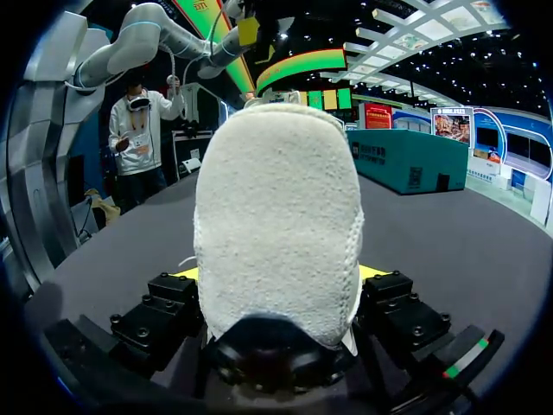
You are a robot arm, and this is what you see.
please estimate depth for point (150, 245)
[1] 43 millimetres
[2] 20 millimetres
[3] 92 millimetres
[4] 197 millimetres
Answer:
4
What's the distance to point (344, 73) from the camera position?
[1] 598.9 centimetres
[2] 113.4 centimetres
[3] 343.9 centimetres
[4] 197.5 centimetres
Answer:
1
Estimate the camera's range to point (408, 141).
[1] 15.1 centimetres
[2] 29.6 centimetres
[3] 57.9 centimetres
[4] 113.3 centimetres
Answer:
2
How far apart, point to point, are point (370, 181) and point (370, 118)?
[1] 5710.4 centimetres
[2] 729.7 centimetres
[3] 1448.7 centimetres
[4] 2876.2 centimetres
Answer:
2
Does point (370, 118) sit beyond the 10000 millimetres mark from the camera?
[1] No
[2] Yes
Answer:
1
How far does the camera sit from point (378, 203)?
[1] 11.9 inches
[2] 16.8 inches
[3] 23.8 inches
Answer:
1
